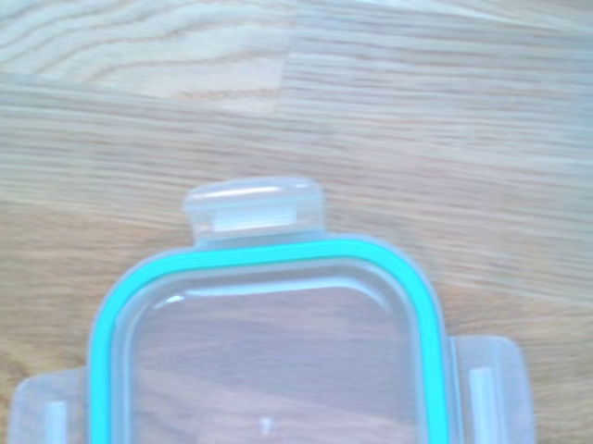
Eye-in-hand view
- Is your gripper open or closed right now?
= Can't tell; it's not in view
- Distance of pixel [548, 35] from the lens in centimetres? Leave out the unit.
= 21.3
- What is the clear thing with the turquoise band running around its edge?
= It looks like a plastic food container lid with clip-down flaps.
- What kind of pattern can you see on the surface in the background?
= Wood grain
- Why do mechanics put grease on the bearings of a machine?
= Grease reduces friction and wear so the parts turn smoothly.
